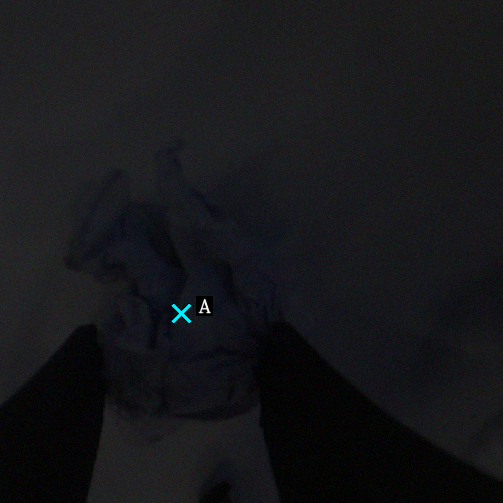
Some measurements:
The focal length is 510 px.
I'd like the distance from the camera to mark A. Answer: About 111 millimetres.
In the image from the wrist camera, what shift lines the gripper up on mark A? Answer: Right 0 millimetres, up 11 millimetres.
